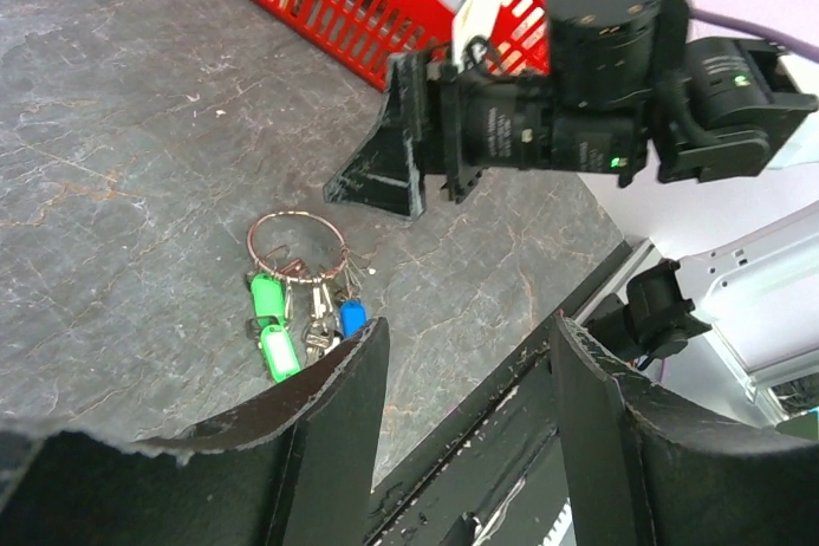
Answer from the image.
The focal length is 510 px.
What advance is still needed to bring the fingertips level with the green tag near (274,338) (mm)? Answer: Looks like 127 mm.
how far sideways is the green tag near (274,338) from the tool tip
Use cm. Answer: I'd say 15.4 cm to the left.
